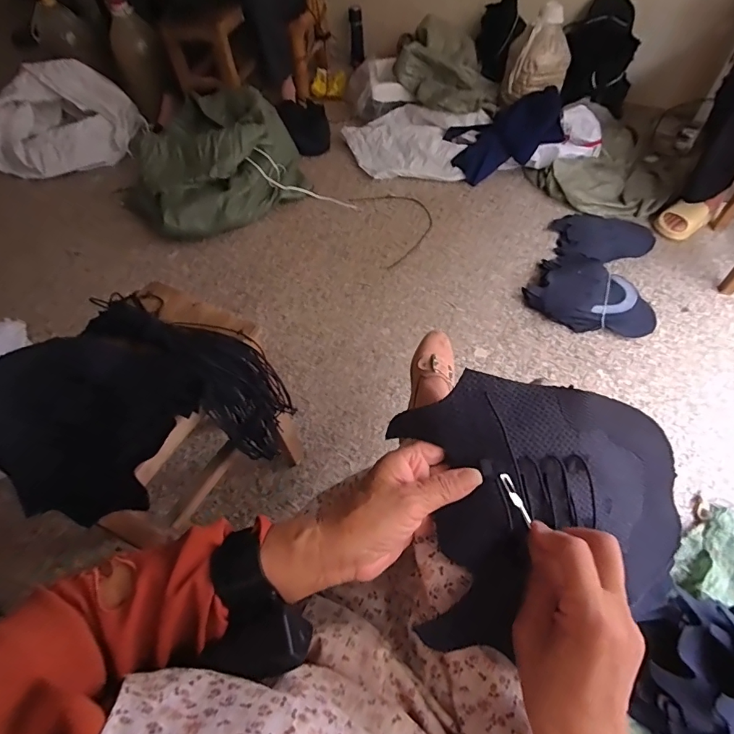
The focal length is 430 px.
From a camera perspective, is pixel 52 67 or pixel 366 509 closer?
pixel 366 509

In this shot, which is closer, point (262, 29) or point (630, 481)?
point (630, 481)

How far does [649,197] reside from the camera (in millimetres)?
1359

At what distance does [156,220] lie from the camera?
126.3 cm

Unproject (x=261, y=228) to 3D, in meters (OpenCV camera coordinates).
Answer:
(-0.327, -0.429, 1.335)

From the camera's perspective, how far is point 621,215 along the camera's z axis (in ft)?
4.228

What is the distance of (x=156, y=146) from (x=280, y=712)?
1413 mm

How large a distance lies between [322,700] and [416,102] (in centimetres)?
176.5

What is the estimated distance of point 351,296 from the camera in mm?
1192

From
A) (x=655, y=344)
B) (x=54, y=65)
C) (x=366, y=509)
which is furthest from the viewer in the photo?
(x=54, y=65)

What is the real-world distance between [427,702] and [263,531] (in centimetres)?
16.6

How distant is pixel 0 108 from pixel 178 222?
748 mm

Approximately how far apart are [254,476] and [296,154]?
108.6cm

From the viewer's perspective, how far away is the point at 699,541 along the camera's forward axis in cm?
79.8

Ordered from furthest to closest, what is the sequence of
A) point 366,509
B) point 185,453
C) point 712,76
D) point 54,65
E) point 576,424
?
point 712,76, point 54,65, point 185,453, point 576,424, point 366,509

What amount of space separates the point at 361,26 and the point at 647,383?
1.870 meters

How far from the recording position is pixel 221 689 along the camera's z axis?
0.248 m

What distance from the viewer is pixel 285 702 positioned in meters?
0.238

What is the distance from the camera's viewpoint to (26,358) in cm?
54.9

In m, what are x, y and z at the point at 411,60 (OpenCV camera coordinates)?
(0.156, -1.070, 1.499)

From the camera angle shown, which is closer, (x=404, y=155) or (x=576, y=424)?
(x=576, y=424)

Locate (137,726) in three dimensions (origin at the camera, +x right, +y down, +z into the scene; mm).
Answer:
(-106, 167, 199)

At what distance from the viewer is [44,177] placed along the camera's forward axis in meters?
1.411
